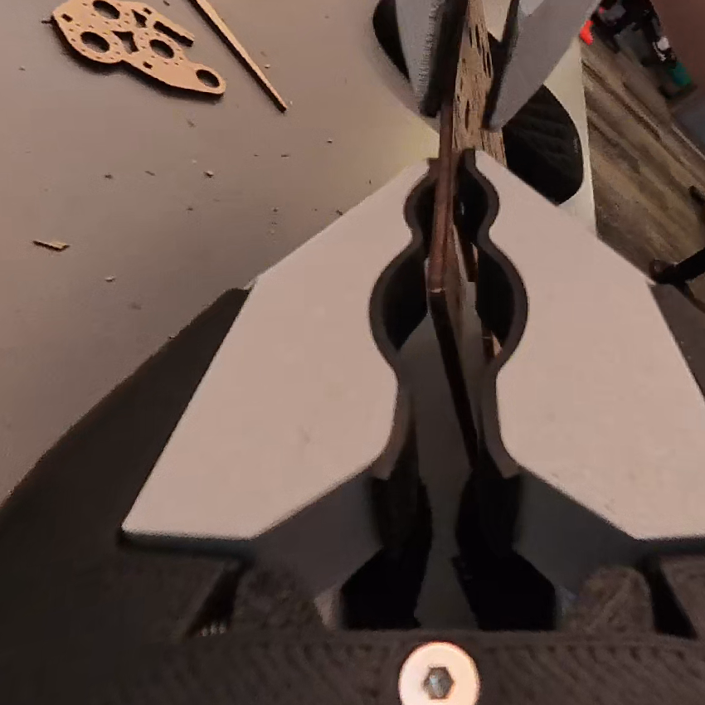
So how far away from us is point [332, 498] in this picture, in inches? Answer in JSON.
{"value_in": 2.9}

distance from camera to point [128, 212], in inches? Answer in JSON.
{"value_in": 8.8}

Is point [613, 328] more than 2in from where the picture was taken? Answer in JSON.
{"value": true}

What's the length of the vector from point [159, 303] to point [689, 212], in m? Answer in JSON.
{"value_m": 3.433}

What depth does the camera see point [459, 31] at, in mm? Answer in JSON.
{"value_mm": 137}

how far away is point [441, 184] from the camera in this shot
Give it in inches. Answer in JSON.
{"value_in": 4.8}

